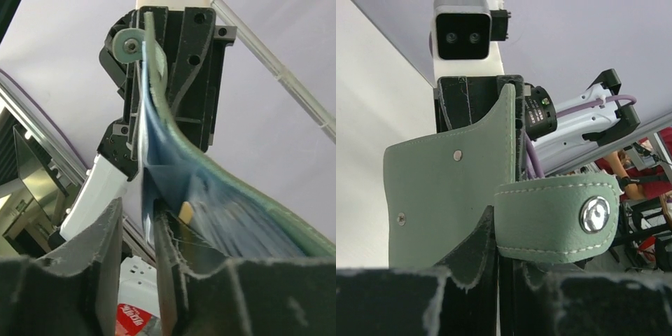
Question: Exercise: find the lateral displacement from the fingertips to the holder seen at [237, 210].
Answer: 4.0 centimetres right.

